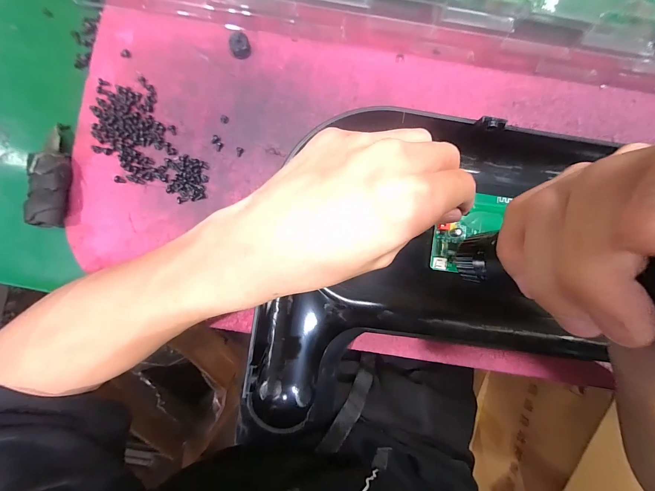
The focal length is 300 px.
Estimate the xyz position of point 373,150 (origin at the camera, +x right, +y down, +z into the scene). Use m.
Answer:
(0.020, -0.042, 0.130)

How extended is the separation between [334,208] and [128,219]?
167 millimetres

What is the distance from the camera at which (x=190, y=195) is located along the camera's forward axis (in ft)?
0.698

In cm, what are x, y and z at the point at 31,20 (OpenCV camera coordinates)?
(-22.1, -16.8, 22.1)

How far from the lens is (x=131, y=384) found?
776mm

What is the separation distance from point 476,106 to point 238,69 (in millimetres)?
183

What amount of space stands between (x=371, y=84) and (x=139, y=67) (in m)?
0.171

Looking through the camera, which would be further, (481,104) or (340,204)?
(481,104)

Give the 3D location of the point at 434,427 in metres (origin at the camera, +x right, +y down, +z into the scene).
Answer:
(0.137, 0.233, 0.380)

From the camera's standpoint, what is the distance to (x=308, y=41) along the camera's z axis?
0.732 ft

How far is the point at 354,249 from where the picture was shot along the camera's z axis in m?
0.130

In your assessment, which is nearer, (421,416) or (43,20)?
(43,20)

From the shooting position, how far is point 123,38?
0.705 ft

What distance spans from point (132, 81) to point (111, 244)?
0.388ft

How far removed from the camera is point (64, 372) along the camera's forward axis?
0.569 ft

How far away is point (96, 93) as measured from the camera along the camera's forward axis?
0.689ft

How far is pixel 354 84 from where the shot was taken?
225 mm

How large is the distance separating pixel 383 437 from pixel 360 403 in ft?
0.176

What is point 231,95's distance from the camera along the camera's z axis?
0.721 ft

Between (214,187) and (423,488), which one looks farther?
(423,488)

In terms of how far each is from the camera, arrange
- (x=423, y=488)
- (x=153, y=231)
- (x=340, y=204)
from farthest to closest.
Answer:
(x=423, y=488) → (x=153, y=231) → (x=340, y=204)

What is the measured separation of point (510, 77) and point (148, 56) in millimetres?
273

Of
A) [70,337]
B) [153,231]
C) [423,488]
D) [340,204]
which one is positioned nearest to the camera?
[340,204]
